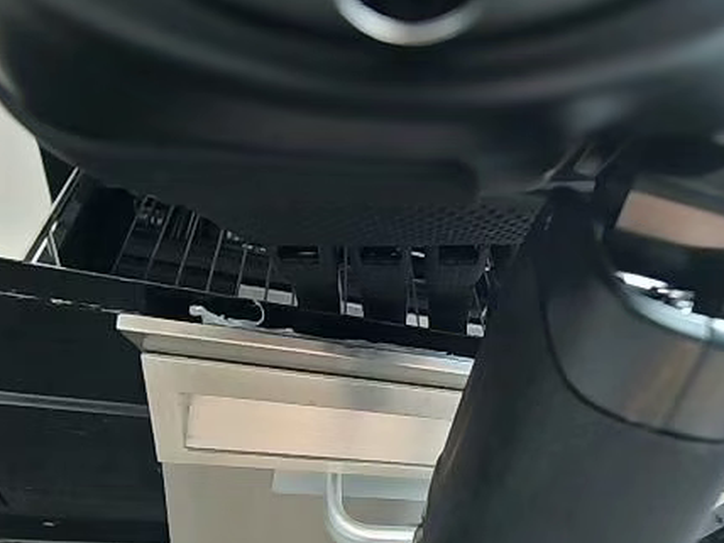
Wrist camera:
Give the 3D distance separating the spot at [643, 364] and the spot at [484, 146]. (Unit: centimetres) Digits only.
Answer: 3.3
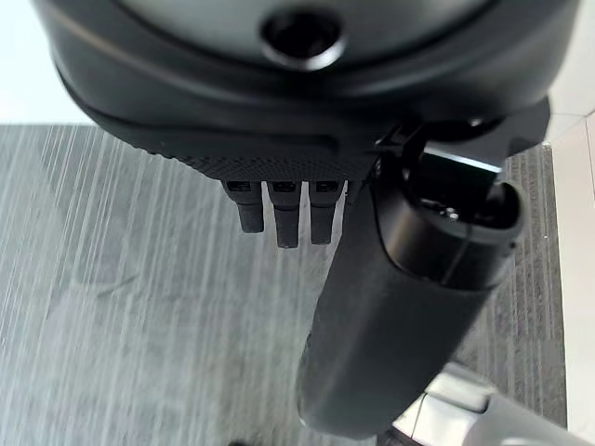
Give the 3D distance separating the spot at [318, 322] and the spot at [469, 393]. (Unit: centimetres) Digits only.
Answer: 16.3
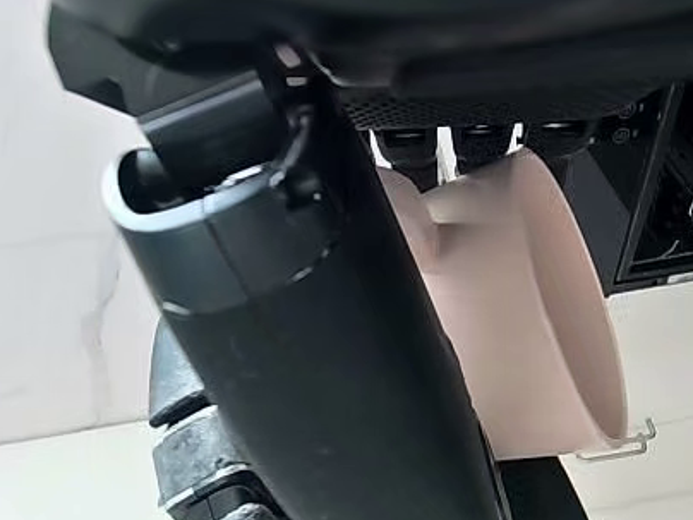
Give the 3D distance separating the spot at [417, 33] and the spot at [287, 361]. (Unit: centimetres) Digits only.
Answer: 4.4
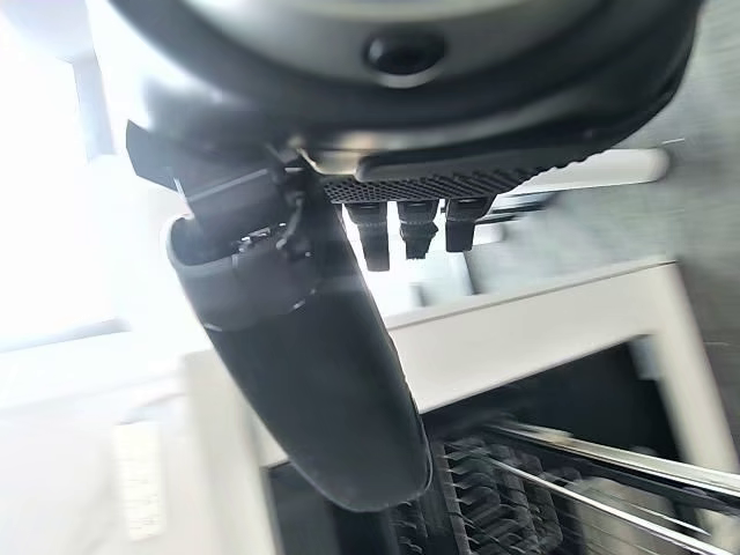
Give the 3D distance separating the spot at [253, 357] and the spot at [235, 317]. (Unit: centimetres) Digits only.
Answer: 0.9
